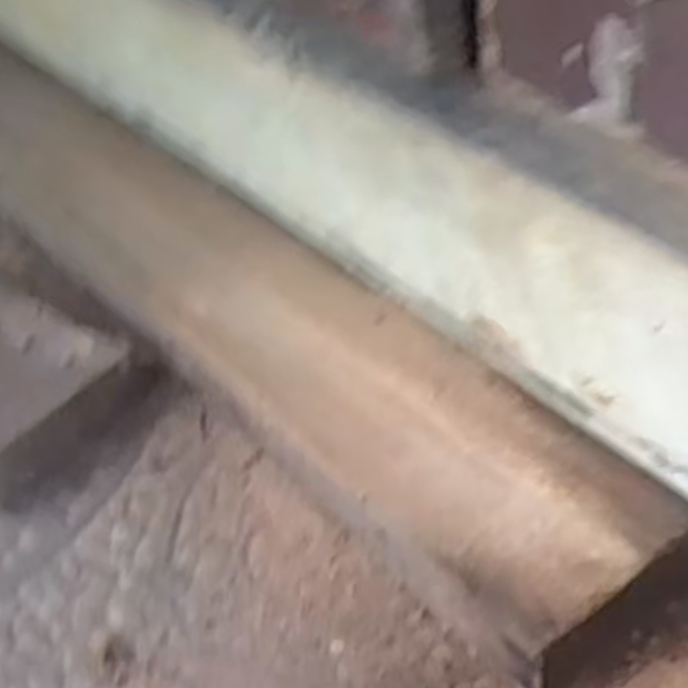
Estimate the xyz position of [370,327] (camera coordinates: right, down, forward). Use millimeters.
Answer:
(14, -8, 558)

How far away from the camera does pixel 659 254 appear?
36.6cm

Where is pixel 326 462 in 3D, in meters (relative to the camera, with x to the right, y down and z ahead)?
(-0.008, 0.053, 0.488)

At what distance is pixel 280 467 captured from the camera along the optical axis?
1.787 ft

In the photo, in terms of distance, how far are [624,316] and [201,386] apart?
25.5 centimetres

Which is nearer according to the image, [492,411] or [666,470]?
[666,470]

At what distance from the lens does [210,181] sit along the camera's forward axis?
0.690 metres

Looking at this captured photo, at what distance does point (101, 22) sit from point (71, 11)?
0.177 feet

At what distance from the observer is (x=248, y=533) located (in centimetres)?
52.0

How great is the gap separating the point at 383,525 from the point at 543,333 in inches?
4.25

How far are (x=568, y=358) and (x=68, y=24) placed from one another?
0.463 meters

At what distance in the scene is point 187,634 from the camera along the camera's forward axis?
48.4 centimetres

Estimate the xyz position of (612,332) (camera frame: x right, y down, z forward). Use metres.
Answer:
(0.105, -0.005, 0.421)

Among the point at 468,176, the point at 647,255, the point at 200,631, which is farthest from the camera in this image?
the point at 200,631

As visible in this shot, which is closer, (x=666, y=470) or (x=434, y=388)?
(x=666, y=470)

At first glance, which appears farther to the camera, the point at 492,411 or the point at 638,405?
the point at 492,411

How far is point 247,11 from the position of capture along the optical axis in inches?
21.30

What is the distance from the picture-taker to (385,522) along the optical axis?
1.535 feet

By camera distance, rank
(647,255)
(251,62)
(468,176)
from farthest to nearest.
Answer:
(251,62)
(468,176)
(647,255)

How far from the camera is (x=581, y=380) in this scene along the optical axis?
18.20 inches

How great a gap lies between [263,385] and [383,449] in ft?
0.249

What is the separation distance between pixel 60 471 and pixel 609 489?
0.281 meters

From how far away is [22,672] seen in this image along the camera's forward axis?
485 millimetres
